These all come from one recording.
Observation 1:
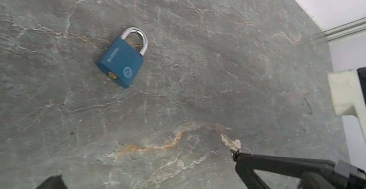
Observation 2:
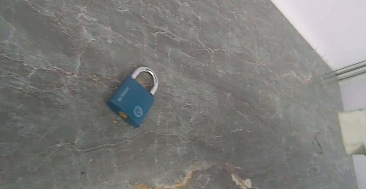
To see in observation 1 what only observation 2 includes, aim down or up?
up

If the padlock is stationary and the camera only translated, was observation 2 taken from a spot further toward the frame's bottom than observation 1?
no

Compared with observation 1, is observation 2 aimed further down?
no

